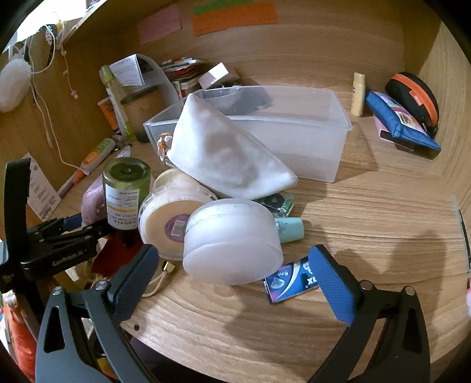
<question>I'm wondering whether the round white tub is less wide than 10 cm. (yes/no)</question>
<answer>Yes.</answer>
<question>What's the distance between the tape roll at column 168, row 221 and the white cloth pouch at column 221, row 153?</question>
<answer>6.4 cm or so.</answer>
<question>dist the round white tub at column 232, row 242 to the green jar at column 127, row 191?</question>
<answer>It comes to 8.4 cm.</answer>
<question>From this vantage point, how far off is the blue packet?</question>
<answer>The camera is 11.6 cm from the blue packet.</answer>
